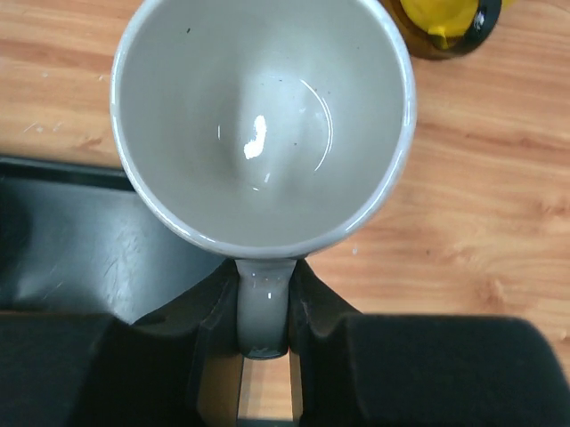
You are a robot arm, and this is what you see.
How long would a straight line from the point at (88, 90) to the point at (148, 198) be, in centimetres? -> 21.6 cm
How much extra depth does the point at (509, 173) have over the point at (88, 90), in centimetres? -> 4.3 cm
Guess how far the point at (86, 272) is from the lens. Answer in centimetres. -> 26.0 cm
Okay, the point at (513, 53) versus the point at (178, 200): which one's closer to the camera? -> the point at (178, 200)
Camera distance of the point at (479, 235), in centimetres? -> 29.9 cm
